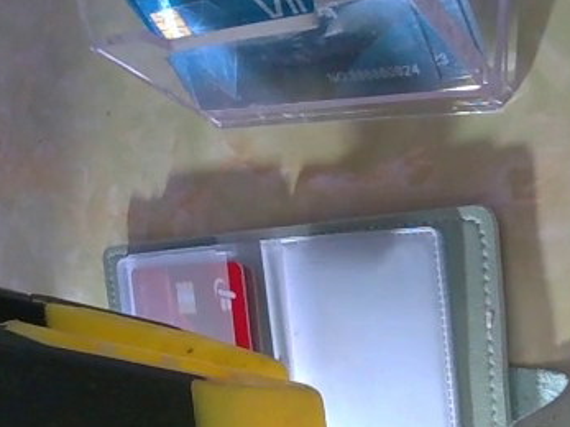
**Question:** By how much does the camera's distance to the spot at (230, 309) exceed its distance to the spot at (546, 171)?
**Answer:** Approx. 60 millimetres

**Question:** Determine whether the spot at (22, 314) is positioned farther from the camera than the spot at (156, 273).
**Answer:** No

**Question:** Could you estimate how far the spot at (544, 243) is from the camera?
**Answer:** Approx. 146 millimetres

